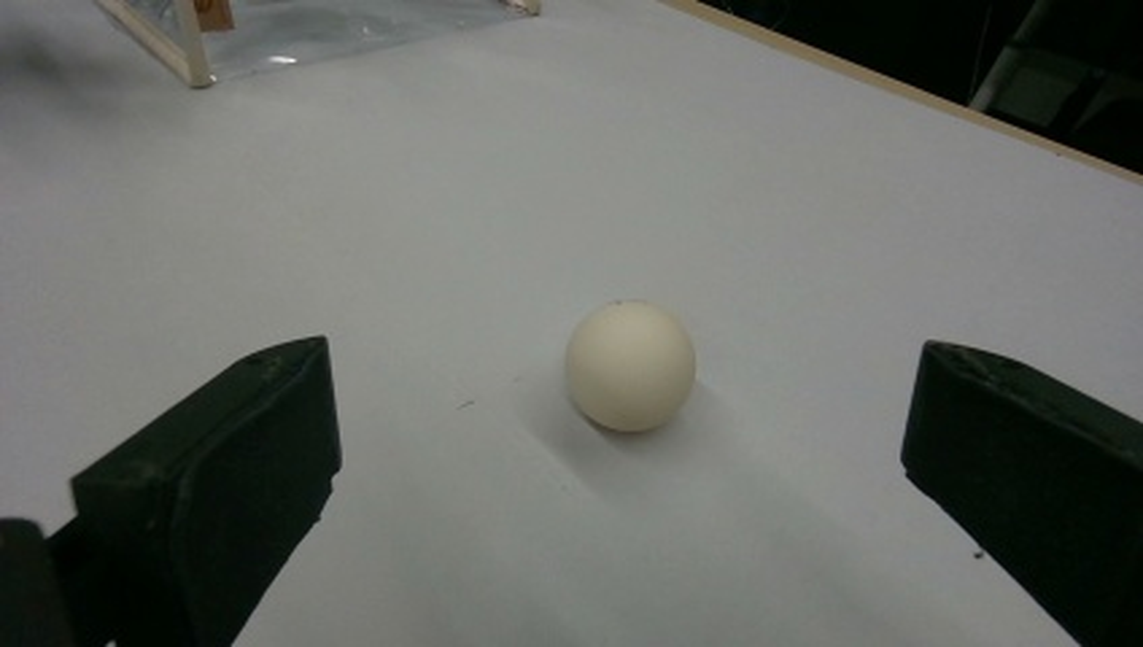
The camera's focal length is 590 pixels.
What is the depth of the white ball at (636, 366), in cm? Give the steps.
Physical size ≈ 3.7 cm
Endpoints: (567, 366), (694, 366)
Size in the image = 694 - 567 = 127 px
Depth = focal length × physical size / size in the image = 590 × 3.7 / 127 = 17.2 cm
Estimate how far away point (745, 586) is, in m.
0.152
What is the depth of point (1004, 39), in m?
1.372
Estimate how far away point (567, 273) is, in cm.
23.4
